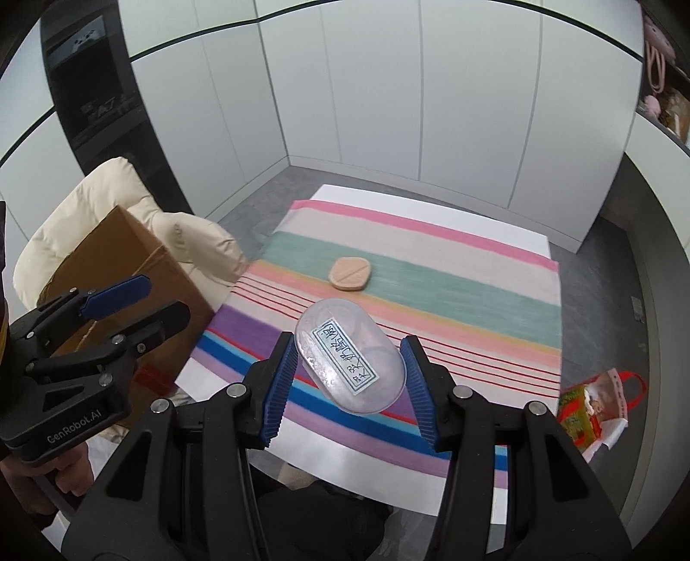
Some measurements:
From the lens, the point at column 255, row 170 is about 145.7 centimetres away.
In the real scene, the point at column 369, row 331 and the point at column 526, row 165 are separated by 116.7 centimetres, point to point.
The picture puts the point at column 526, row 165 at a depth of 86.6 centimetres.
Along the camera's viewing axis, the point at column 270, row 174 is 157.3 centimetres out.
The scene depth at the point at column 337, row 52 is 92.3 centimetres.
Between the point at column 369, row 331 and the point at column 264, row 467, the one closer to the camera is the point at column 369, row 331.
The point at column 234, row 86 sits 105.2 centimetres from the camera.
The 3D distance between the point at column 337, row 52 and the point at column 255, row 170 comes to 84.4 centimetres.
